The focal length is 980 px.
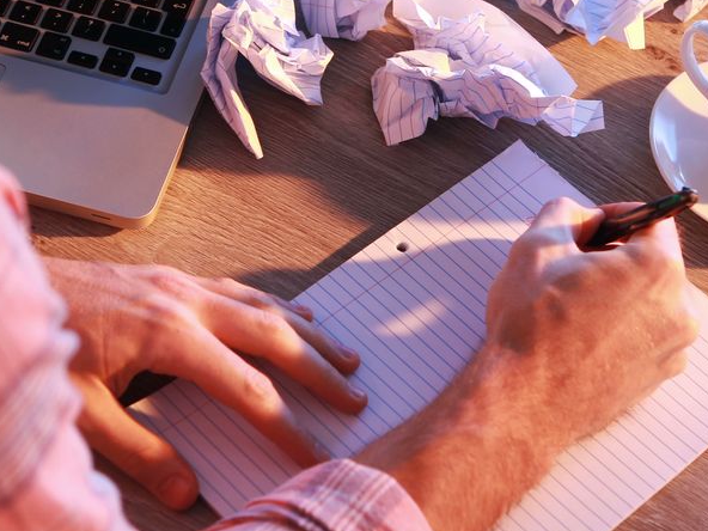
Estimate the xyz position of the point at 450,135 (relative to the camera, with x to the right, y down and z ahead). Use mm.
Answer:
(84, -112, 848)

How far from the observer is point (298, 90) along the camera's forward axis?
33.1 inches

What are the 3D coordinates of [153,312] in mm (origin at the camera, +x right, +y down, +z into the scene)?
(-139, 33, 692)

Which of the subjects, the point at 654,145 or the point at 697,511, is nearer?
the point at 697,511

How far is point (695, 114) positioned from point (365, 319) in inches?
13.8

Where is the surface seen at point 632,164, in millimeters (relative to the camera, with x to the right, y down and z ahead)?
(240, -87, 833)

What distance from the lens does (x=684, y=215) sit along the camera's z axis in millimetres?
805

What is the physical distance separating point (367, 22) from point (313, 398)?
13.9 inches

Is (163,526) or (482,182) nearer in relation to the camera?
(163,526)

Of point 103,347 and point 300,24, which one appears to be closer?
point 103,347

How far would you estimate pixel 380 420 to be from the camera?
71 centimetres

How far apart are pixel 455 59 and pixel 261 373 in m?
0.34

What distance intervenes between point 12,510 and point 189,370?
0.99 feet

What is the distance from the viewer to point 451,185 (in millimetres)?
823

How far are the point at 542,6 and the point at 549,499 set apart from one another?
0.47 metres

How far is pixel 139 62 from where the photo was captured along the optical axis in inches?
32.8

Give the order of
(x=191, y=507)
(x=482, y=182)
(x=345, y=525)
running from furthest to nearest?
(x=482, y=182) → (x=191, y=507) → (x=345, y=525)

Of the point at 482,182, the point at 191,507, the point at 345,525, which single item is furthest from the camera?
the point at 482,182

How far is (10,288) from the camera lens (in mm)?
375

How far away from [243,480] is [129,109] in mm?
321

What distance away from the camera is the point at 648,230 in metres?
0.73

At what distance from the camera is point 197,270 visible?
78 centimetres

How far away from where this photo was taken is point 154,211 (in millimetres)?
793
